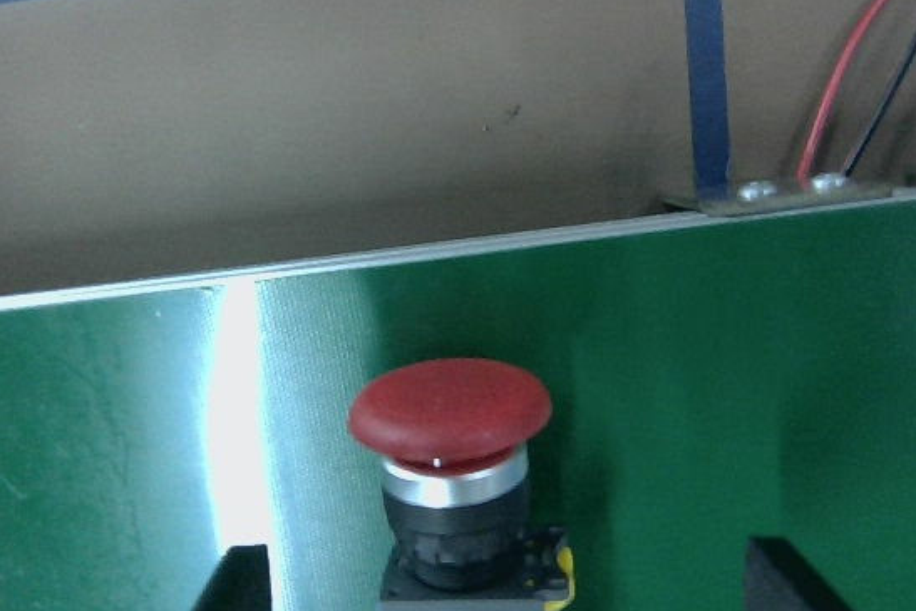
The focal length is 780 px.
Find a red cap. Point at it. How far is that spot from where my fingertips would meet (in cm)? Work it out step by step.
Where the fingertips would meet: at (502, 558), depth ≈ 16.0 cm
Red cap: at (439, 412), depth ≈ 15.0 cm
Ahead = object depth − fingertip depth = 15.0 − 16.0 = -1.0 cm
Right of the fingertips ≈ -1.3 cm
Down from the fingertips ≈ -3.2 cm
Total distance = √(ahead² + right² + down²) = √((-1.0)² + (-1.3)² + (-3.2)²) = 3.6 cm
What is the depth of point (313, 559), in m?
0.183
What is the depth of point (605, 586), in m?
0.176
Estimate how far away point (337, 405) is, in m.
0.177
